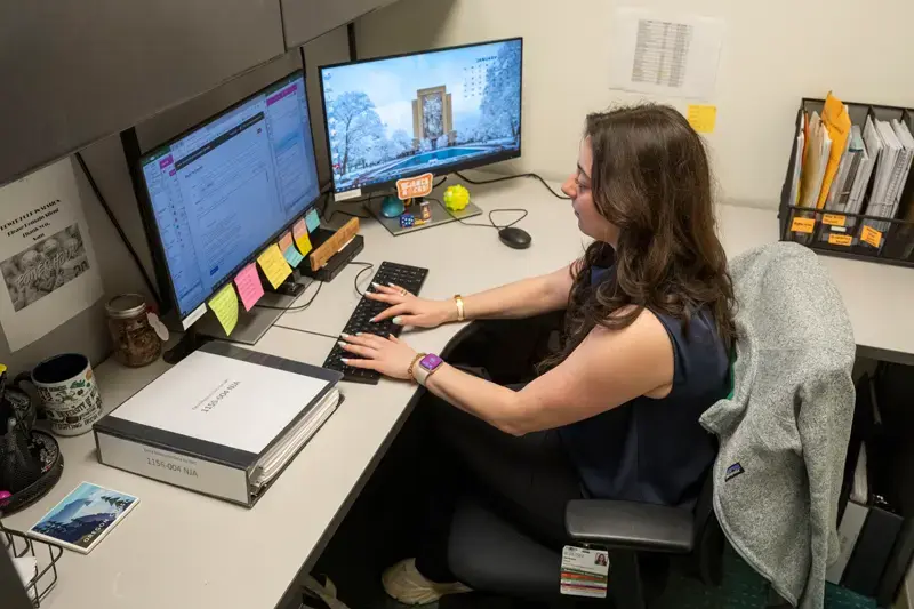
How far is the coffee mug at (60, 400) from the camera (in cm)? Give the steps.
Endpoints: (54, 355), (82, 434)
True size ≈ 14.0 cm
Size in the image = √((82 - 54)² + (434 - 355)²) = 84 px
Focal length ≈ 730 px
Depth = focal length × true size / size in the image = 730 × 14.0 / 84 = 121.7 cm
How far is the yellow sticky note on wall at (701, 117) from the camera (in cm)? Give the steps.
Endpoints: (686, 117), (716, 117)
True size ≈ 8.5 cm
Size in the image = 716 - 686 = 30 px
Depth = focal length × true size / size in the image = 730 × 8.5 / 30 = 206.8 cm
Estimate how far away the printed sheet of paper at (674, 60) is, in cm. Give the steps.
Endpoints: (611, 48), (719, 62)
True size ≈ 30.2 cm
Size in the image = √((719 - 611)² + (62 - 48)²) = 109 px
Depth = focal length × true size / size in the image = 730 × 30.2 / 109 = 202.3 cm
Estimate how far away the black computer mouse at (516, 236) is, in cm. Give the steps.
Endpoints: (498, 233), (531, 241)
True size ≈ 8.9 cm
Size in the image = √((531 - 498)² + (241 - 233)²) = 34 px
Depth = focal length × true size / size in the image = 730 × 8.9 / 34 = 191.1 cm
